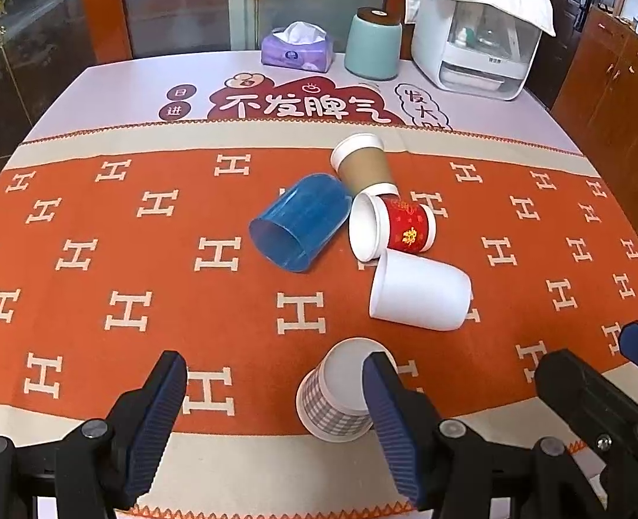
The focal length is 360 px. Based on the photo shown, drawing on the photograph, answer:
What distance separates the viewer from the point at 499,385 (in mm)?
336

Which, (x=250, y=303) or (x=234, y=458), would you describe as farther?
(x=250, y=303)

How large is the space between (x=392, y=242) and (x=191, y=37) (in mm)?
727

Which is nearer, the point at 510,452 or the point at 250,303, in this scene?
the point at 510,452

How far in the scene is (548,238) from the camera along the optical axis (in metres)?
0.475

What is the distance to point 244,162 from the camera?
0.484m

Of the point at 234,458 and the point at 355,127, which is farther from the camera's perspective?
the point at 355,127

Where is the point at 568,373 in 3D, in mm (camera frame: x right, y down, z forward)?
(84, 37, 94)

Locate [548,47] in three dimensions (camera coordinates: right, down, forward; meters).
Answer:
(1.978, -1.729, 2.184)

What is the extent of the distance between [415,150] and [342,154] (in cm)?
17.8

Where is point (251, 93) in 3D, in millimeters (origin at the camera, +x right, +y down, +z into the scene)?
(-117, -304, 604)

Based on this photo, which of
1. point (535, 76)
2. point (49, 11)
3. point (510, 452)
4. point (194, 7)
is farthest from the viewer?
point (535, 76)

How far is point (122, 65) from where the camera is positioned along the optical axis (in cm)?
66.8

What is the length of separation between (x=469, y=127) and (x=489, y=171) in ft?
0.437

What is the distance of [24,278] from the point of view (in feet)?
1.092

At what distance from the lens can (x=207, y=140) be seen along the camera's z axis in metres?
0.505

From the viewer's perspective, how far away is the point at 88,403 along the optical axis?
10.71 inches

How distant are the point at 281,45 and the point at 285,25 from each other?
0.533 ft

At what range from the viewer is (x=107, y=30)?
24.23 inches

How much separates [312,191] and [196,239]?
14.4cm

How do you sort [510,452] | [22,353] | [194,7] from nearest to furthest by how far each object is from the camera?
[510,452], [22,353], [194,7]

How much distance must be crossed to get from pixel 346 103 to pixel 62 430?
0.644m

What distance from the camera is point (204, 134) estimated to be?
0.515 metres
